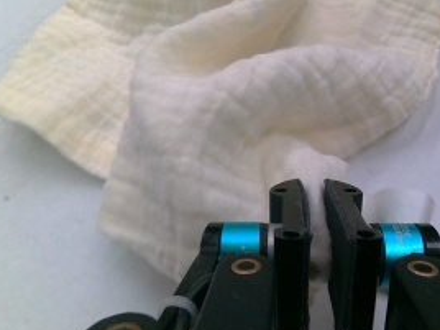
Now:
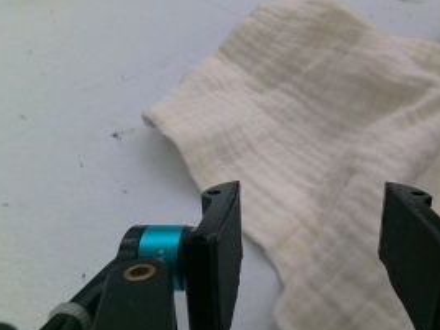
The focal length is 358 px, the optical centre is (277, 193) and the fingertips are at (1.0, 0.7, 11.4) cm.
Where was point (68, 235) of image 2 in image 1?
out of view
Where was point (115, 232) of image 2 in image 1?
[3, 250]
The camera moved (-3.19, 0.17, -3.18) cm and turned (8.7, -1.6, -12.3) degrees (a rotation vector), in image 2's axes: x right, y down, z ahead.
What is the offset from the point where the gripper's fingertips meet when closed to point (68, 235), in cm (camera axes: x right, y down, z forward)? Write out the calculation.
In image 1: out of view, so can't triangulate
Estimated depth: about 16.7 cm
Right of the camera: about -9.9 cm
Down from the camera: about 2.0 cm
From the fingertips = (right, down, depth) - fingertips = (-9.9, 2.0, 16.7) - (1.0, 0.7, 11.4) = (-10.9, 1.3, 5.3) cm
If I closed now, would that point be between the fingertips? no
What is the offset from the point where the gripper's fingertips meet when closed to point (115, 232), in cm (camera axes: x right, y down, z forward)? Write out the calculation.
In image 1: (3, 250)
Lens distortion: small
Without the rotation = (3, 250) rotated by (-8.7, 1.6, 12.3) degrees = (1, 245)
Parallax in x = 1 - 115 = -114 px
Pixels from centre = 1 - 277 = -276 px
Depth = (focal length * move right - pixels from centre * move ahead) / parallax = (358 * (-3.19) - (-276) * (-3.18)) / (-114) = (-1142.02 - 877.68) / (-114) = -2019.7 / (-114) = 17.7 cm
Right of the camera = (x - centre x) * depth / focal length = (115 - 277) * 17.7 / 358 = -8.0 cm
Down from the camera = (y - centre y) * depth / focal length = (232 - 193) * 17.7 / 358 = 1.9 cm
From the fingertips = (right, down, depth) - fingertips = (-8.0, 1.9, 17.7) - (1.0, 0.7, 11.4) = (-9.0, 1.2, 6.3) cm
If I closed now, would that point be between the fingertips? no
